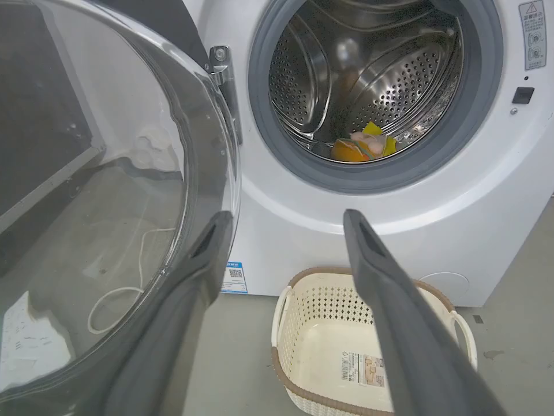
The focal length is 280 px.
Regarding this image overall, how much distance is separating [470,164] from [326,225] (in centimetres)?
25.6

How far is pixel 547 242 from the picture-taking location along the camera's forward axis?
2.488 feet

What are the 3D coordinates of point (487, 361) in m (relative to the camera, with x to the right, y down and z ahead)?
(0.423, 0.310, 0.541)

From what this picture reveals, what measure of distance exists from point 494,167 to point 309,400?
0.443 meters

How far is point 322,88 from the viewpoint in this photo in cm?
75.3

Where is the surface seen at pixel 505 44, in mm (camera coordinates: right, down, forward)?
(286, -205, 323)

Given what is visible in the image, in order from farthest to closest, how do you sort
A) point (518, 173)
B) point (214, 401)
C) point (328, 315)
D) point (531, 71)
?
point (328, 315) → point (214, 401) → point (518, 173) → point (531, 71)

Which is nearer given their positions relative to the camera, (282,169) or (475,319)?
(282,169)

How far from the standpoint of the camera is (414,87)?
2.223 feet

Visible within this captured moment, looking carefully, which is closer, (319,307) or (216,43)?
(216,43)

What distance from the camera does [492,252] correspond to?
1.637 feet

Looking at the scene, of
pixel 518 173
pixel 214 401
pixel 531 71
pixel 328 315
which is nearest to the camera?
pixel 531 71

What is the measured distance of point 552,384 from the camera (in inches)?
19.36

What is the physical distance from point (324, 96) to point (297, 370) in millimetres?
666

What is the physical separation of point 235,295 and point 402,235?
42.6 centimetres

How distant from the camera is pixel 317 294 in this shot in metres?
0.597

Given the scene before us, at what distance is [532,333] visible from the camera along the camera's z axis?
57.3 centimetres

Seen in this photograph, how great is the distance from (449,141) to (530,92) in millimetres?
116

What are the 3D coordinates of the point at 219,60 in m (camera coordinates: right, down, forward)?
(-0.079, -0.201, 0.383)

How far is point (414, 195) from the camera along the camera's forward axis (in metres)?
0.471

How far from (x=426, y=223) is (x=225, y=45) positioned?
426 mm

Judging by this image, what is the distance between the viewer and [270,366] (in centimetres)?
57.5

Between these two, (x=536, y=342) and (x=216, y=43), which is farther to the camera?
(x=536, y=342)
